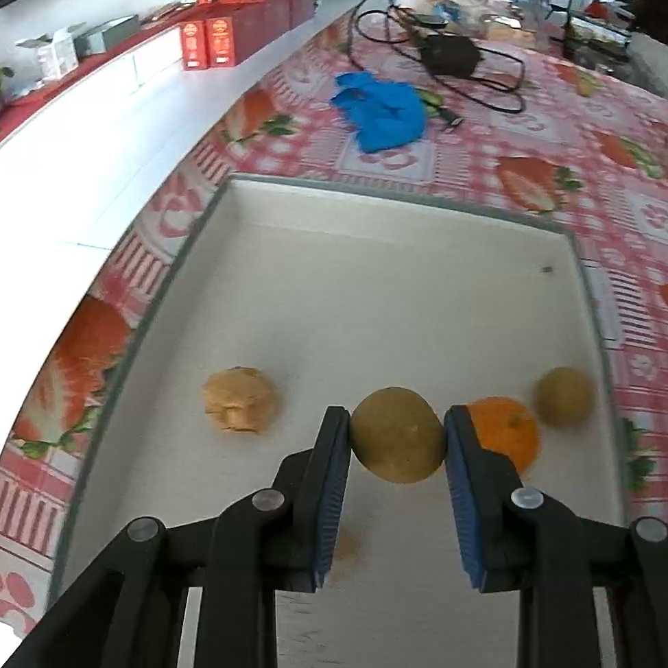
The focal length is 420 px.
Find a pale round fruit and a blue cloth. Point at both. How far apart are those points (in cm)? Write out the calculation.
Pale round fruit: at (396, 432), depth ≈ 10.5 cm
Blue cloth: at (388, 116), depth ≈ 34.1 cm
Gap in the image plane ≈ 20.3 cm
Depth gap = 34.1 − 10.5 = 23.6 cm
Distance = √(gap in the image plane² + depth gap²) = √(20.3² + 23.6²) = 31.1 cm
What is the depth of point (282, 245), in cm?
24.0
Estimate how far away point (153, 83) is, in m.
1.599
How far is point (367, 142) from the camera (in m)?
0.318
